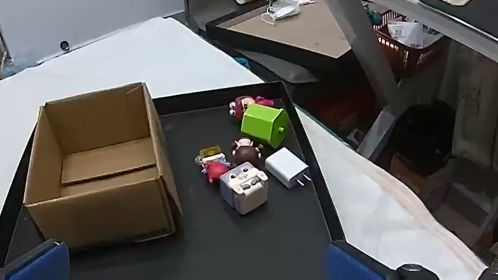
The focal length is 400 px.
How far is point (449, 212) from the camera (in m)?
0.94
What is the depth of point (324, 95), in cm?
85.4
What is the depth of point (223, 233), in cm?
46.3
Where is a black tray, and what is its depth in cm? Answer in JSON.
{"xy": [221, 258], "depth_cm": 43.6}
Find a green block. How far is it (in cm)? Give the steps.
Pixel: (263, 123)
Edges: (244, 113), (287, 131)
Apparent size = √((287 - 244)² + (131 - 113)²) = 47 px
Real size ≈ 6.4 cm
Distance from the camera = focal length × real size / apparent size = 400 × 6.4 / 47 = 54.5 cm
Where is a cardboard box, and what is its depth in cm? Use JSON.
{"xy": [78, 154], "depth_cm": 57.7}
